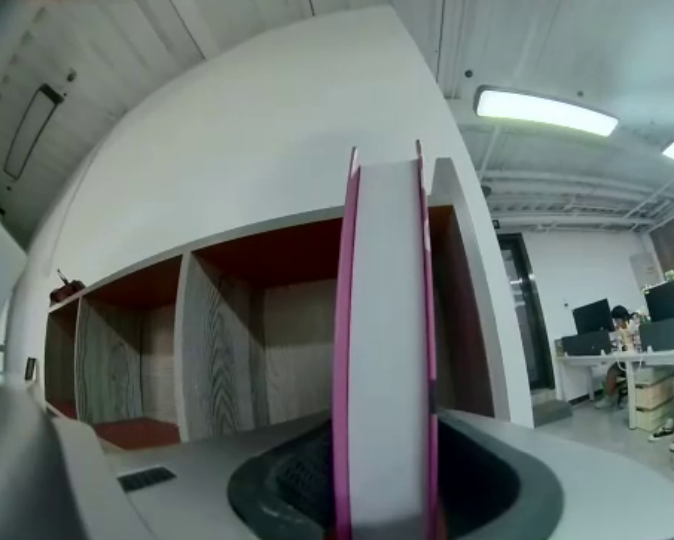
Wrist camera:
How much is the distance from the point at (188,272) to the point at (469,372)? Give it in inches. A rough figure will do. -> ~11 in
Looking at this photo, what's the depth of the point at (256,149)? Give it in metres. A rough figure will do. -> 0.47 m or so.
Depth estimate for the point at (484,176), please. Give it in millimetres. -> That's 1852 mm.
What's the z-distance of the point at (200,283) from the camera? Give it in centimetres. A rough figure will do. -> 22 cm or so.
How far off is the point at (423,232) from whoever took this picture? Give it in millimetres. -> Estimated at 84 mm.
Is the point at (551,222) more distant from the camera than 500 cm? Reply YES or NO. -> NO
